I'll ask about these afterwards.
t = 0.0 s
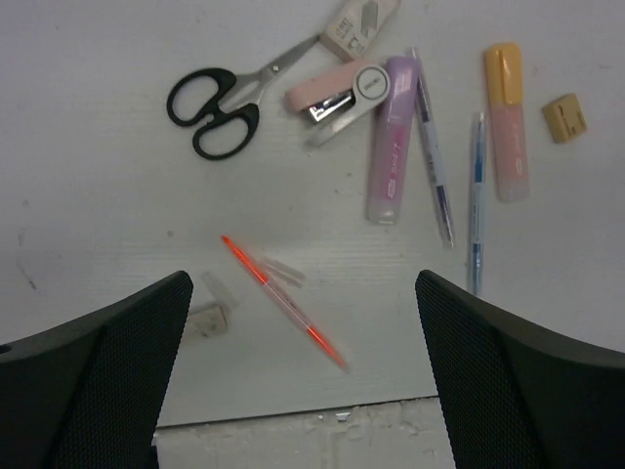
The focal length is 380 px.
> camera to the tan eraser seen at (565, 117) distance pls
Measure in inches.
~11.6 inches.
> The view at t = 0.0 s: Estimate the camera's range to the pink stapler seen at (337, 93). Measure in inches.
~9.9 inches.
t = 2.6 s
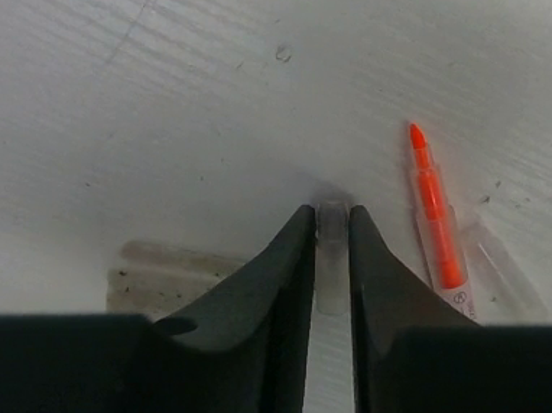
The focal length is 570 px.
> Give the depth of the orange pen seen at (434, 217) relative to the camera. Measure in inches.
~5.7 inches.
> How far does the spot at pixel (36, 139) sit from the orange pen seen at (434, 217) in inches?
~4.1 inches.
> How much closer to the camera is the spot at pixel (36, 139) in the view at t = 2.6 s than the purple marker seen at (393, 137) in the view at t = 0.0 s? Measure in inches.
4.7 inches.
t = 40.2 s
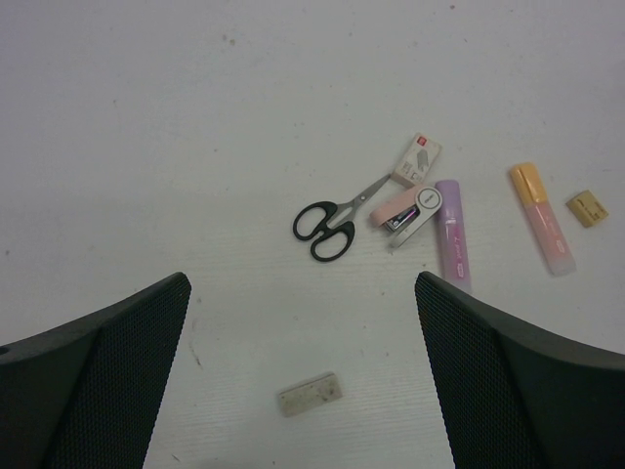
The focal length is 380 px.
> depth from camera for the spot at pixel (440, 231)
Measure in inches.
~14.7 inches.
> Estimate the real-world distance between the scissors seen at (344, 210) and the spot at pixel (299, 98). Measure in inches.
~5.3 inches.
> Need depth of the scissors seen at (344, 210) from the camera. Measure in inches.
~15.0 inches.
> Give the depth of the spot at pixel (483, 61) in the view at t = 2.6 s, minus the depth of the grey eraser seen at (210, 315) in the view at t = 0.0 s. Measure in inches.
-5.6 inches.
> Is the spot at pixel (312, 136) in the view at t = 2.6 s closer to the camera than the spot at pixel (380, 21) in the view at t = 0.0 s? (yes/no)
Yes.
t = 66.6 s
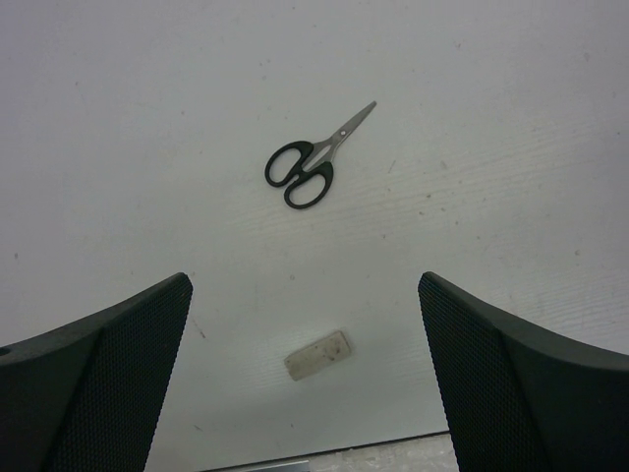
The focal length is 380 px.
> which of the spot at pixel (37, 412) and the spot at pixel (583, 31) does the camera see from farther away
The spot at pixel (583, 31).
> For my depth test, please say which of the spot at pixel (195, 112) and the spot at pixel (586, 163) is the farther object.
The spot at pixel (195, 112).
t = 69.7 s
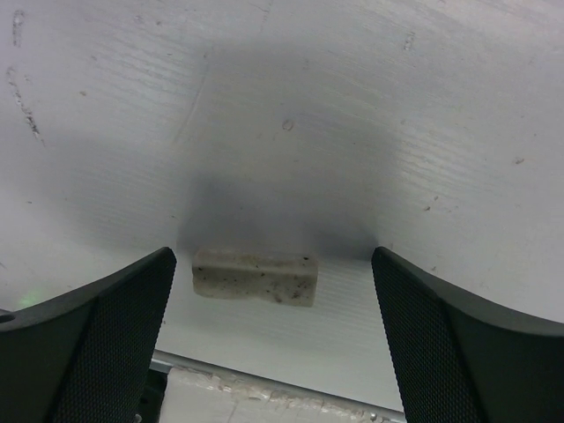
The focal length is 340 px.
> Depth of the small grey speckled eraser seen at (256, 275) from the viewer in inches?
~5.8 inches.
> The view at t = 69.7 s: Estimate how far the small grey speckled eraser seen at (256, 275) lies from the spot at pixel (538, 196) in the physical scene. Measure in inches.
~4.6 inches.
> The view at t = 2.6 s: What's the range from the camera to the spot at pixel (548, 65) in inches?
~5.0 inches.
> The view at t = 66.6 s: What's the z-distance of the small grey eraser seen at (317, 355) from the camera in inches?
~12.4 inches.
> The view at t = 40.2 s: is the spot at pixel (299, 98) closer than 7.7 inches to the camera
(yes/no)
No.
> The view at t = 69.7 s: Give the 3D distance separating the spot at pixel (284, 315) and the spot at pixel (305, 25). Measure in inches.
~5.1 inches.
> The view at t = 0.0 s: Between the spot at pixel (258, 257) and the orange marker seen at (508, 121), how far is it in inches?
~8.5 inches.
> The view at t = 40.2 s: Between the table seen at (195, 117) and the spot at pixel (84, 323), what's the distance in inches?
~13.8 inches.
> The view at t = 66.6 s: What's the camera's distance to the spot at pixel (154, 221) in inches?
~14.1 inches.
